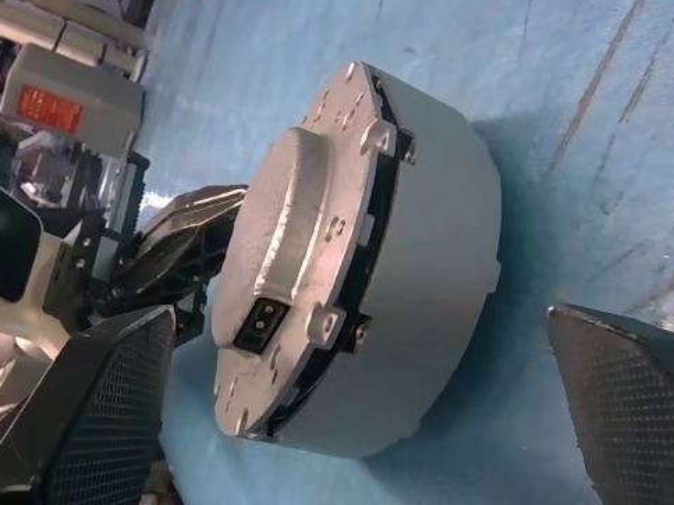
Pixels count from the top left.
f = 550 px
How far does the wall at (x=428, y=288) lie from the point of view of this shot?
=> approx. 0.100 m
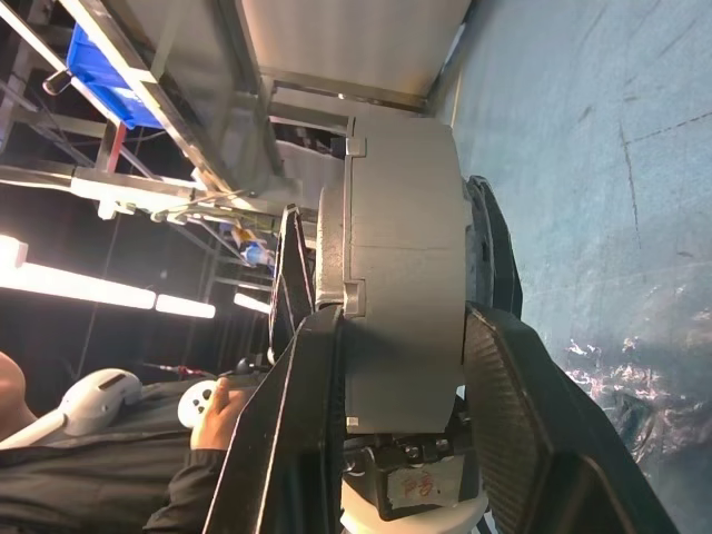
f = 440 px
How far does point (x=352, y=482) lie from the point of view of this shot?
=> approx. 0.139 m
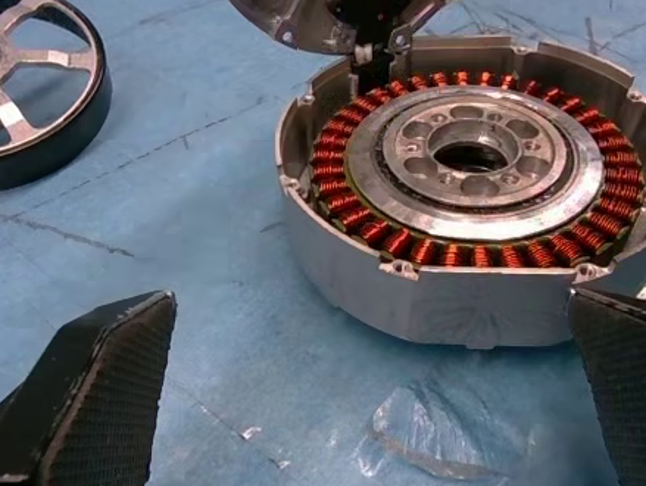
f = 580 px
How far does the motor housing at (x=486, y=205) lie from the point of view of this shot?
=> approx. 0.126 m
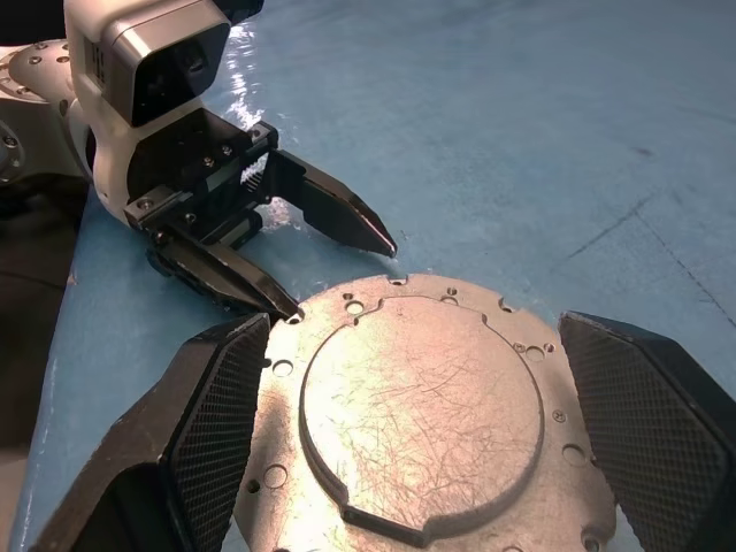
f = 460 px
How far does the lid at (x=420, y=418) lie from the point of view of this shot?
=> approx. 0.092 m
